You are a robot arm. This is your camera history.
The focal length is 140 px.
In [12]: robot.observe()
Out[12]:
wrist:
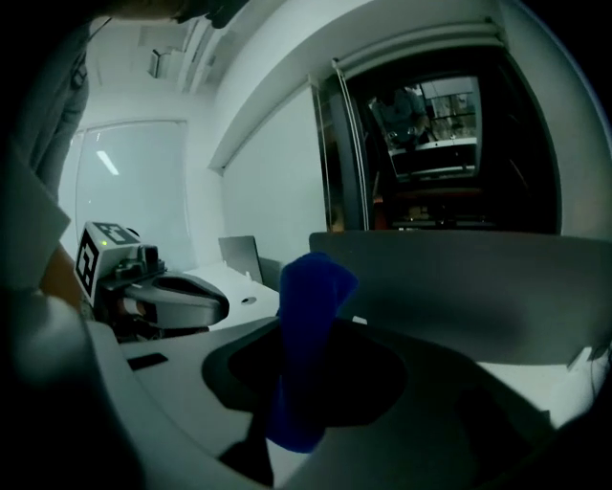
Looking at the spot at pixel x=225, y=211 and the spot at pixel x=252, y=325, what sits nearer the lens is the spot at pixel x=252, y=325.
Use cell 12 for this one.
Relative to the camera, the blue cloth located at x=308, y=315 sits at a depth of 8.0 centimeters.
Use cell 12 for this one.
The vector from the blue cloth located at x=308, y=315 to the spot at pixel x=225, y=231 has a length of 164.2 centimeters.
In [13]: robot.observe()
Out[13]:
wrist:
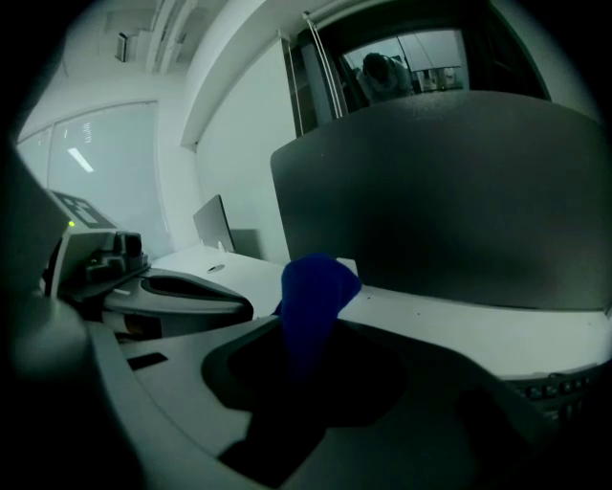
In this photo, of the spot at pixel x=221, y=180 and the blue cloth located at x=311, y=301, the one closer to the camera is the blue cloth located at x=311, y=301.
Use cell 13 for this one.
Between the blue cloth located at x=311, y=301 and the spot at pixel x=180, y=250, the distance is 154.6 centimeters.
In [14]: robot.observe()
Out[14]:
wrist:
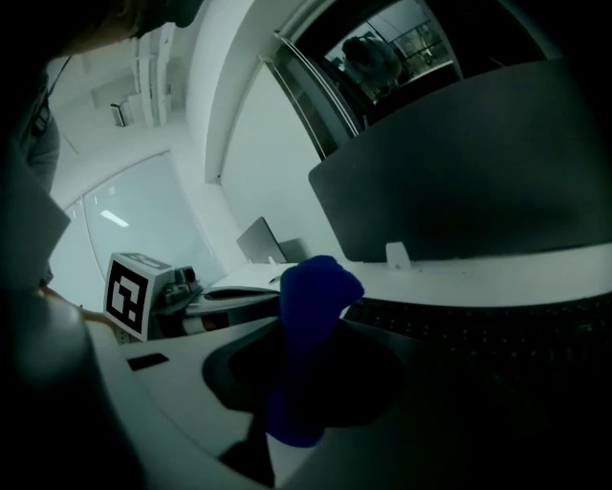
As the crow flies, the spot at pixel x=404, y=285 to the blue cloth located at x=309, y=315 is 21.0 centimeters.
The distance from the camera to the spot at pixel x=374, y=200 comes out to 23.1 centimeters.
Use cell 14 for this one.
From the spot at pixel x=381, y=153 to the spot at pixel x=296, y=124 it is 46.1 centimeters.
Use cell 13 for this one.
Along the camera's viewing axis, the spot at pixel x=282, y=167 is 23.2 centimeters out.
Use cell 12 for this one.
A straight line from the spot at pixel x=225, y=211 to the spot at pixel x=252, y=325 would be 160.3 centimeters long.
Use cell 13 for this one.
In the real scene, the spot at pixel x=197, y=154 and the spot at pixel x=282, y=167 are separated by 152.6 centimeters, point to point.
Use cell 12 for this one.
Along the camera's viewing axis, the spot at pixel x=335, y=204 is 57.1 centimeters out.
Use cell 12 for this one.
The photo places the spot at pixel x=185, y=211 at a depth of 115.1 centimeters.
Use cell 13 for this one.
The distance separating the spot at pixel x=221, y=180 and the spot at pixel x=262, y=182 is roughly 48.1 centimeters.
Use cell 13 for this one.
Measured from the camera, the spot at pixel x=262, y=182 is 58.5 centimeters away.
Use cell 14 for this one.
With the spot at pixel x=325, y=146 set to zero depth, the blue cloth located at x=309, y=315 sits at -41.2 centimeters.
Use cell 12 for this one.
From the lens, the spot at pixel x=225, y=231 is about 144.1 centimeters away.
